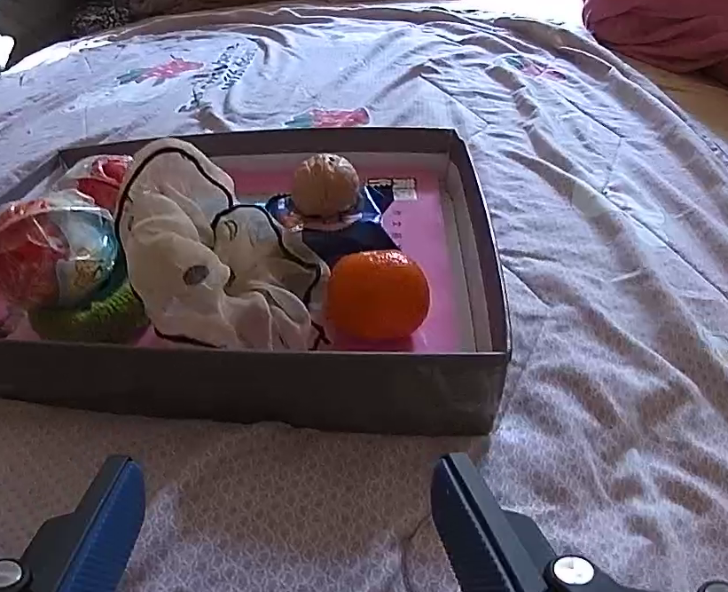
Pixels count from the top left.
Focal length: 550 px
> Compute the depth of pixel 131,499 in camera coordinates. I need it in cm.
It's roughly 10.2 centimeters from the lens.
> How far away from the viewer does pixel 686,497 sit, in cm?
Around 15.8 centimeters.
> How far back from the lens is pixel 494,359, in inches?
The depth is 6.8 inches.
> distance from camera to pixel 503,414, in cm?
Around 19.6 centimeters.
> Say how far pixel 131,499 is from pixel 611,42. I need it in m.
Around 0.875 meters.
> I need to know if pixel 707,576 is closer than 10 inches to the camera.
yes
